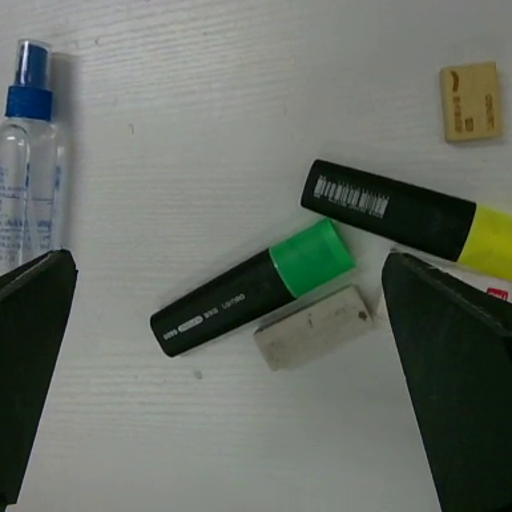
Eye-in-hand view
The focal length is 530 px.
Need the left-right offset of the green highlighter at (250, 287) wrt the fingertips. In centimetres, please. Around 1.1 centimetres to the right.
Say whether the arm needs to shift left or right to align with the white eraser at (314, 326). I'm going with right.
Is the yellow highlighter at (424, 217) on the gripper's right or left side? The yellow highlighter at (424, 217)? right.
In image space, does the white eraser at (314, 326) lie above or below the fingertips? The white eraser at (314, 326) appears below the fingertips in the image.
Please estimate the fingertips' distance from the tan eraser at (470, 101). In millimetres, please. It measures 139 millimetres.
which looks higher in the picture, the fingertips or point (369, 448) In the picture, the fingertips appear higher than point (369, 448).
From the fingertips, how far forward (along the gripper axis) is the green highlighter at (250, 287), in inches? Roughly 1.7 inches.
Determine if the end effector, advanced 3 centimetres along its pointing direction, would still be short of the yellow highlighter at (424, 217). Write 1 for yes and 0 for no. 1
